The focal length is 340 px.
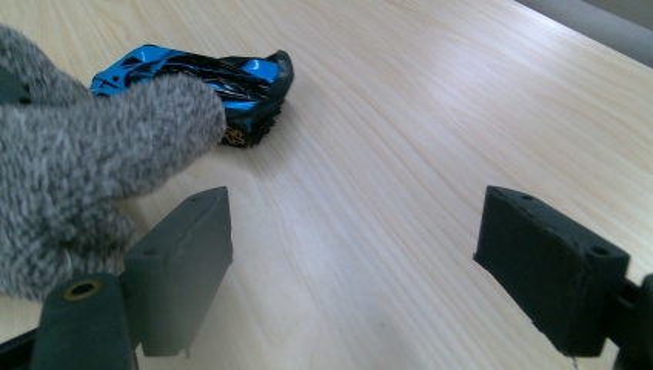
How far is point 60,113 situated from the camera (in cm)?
9.9

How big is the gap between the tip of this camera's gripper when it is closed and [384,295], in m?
0.08

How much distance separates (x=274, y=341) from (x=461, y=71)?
243 mm

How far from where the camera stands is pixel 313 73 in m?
0.27

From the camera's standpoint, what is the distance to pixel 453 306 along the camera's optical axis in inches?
6.53

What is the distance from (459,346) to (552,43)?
281mm

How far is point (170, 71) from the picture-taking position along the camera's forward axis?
0.23m

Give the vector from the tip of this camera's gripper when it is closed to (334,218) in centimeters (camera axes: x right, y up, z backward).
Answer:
(-0.4, -1.3, -8.2)

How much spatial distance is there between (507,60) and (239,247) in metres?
0.26

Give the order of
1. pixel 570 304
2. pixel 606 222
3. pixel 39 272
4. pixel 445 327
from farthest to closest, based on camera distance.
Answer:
1. pixel 606 222
2. pixel 445 327
3. pixel 39 272
4. pixel 570 304

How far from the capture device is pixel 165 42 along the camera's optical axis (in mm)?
298

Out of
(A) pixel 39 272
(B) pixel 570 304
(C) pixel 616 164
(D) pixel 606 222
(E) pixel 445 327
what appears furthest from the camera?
(C) pixel 616 164

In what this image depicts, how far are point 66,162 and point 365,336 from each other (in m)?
0.14

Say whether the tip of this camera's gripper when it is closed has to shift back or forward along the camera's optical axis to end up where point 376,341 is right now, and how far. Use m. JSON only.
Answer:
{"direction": "forward", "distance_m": 0.044}

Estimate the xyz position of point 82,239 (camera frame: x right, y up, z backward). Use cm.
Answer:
(-7.0, -1.6, -9.5)

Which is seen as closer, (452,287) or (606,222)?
(452,287)

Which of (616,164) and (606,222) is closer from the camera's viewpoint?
(606,222)

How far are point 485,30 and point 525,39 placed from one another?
0.116 feet

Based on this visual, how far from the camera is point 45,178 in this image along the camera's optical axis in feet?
0.29

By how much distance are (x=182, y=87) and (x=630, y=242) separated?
23.9 cm

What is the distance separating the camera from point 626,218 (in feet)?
0.64

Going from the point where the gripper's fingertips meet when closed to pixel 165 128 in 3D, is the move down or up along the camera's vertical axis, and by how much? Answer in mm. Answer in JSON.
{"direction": "up", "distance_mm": 23}

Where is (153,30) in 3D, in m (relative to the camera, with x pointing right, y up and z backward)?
(-0.161, 0.144, -0.310)

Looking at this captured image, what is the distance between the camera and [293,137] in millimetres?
231

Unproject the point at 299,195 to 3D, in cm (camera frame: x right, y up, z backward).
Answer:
(-1.6, -0.6, -20.4)

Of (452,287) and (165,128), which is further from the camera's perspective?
(452,287)

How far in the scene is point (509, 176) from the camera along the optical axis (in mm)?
212
